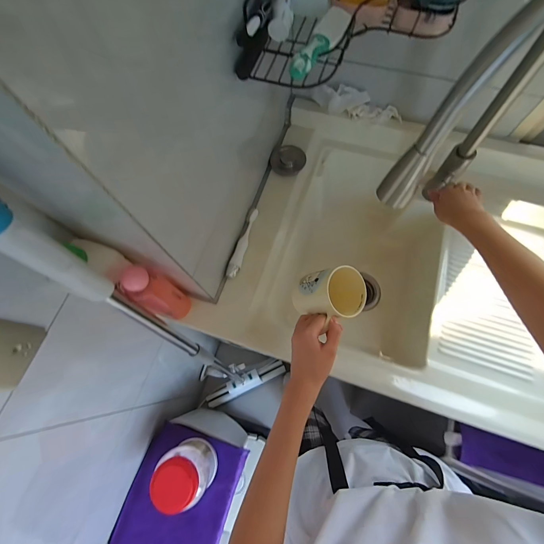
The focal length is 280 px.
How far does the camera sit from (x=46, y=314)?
42.3 centimetres

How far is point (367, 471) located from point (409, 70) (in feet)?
2.42

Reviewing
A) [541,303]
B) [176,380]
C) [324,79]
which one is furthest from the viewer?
[176,380]

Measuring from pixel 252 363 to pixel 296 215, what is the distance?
2.684 feet

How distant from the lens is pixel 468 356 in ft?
1.80

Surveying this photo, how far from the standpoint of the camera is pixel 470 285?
58.9 centimetres

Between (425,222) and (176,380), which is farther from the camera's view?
(176,380)

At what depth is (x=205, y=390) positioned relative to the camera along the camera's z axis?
1.40 metres

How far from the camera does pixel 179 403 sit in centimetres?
113.9

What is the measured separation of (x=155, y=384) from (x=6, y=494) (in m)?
0.46

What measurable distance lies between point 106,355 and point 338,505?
1.666 ft

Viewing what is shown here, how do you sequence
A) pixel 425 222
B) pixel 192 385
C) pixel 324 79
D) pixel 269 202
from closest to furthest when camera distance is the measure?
pixel 324 79
pixel 269 202
pixel 425 222
pixel 192 385

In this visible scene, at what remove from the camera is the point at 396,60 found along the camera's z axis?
57.5 centimetres

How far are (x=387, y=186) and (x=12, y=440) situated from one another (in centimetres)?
68.1

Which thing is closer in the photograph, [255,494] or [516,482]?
[255,494]

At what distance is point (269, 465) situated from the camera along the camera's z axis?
0.37 m

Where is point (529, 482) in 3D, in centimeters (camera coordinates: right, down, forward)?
(47.5, 38.9, 52.3)

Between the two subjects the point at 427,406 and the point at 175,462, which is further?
the point at 175,462

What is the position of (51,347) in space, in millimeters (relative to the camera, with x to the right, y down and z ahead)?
(-346, 119, 445)

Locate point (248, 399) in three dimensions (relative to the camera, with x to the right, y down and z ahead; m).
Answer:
(-0.111, 0.599, 1.328)

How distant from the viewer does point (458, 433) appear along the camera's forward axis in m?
0.54

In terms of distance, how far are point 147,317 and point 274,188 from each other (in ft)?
1.31

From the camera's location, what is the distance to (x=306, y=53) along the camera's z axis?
1.050 feet
